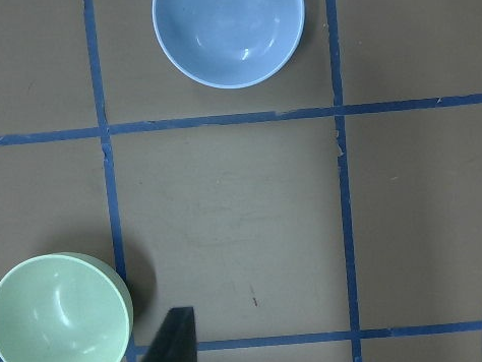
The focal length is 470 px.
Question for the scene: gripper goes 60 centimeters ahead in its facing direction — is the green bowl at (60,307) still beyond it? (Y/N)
N
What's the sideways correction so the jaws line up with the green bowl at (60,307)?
I need to move sideways to line up with the green bowl at (60,307), and the move is 26.7 centimeters left.
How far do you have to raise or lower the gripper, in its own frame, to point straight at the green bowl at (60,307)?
The TCP, moving up or down in gripper coordinates to center on the green bowl at (60,307), needs to go 15.0 centimeters down.
